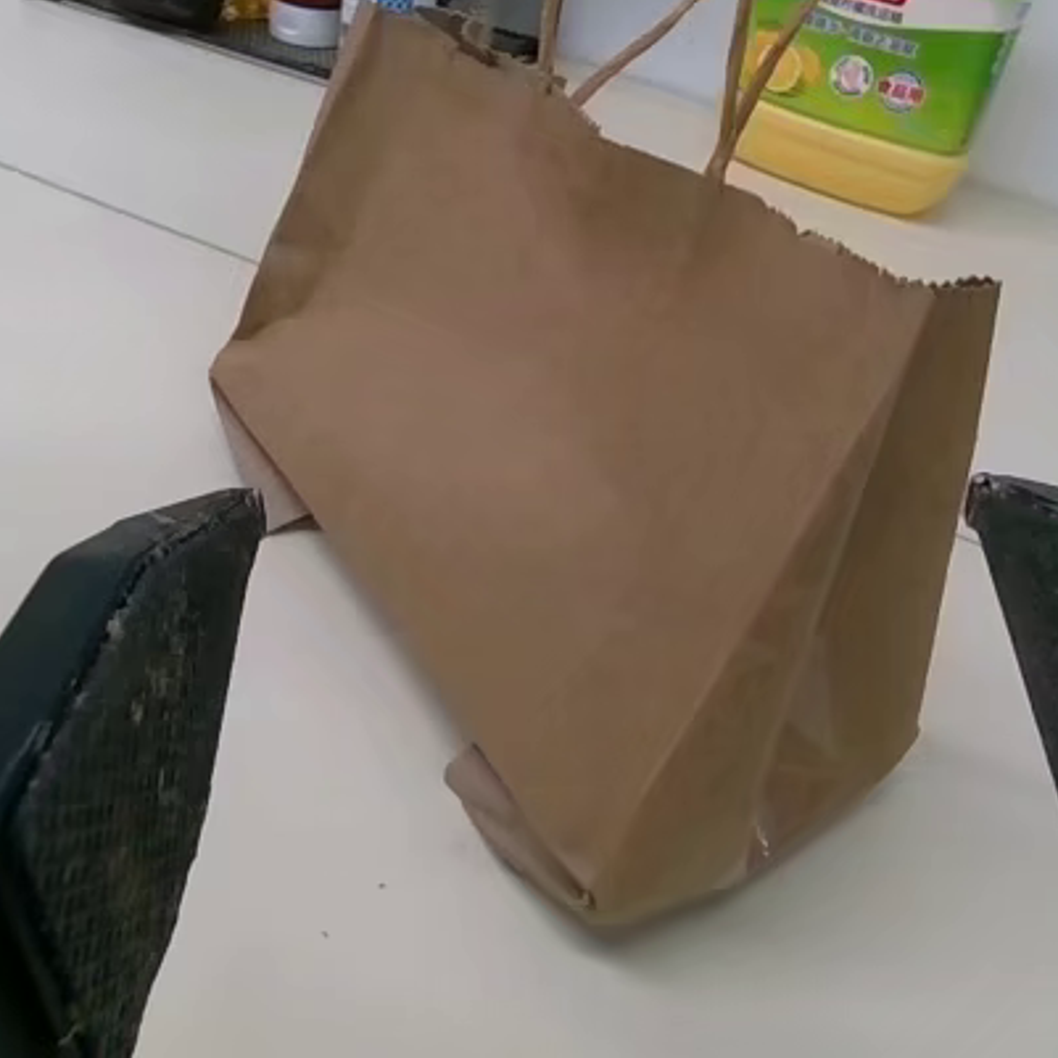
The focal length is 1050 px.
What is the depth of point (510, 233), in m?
0.25
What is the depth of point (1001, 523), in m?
0.10
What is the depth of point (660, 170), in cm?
20.6
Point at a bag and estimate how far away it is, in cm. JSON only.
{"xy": [589, 587], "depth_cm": 20.9}
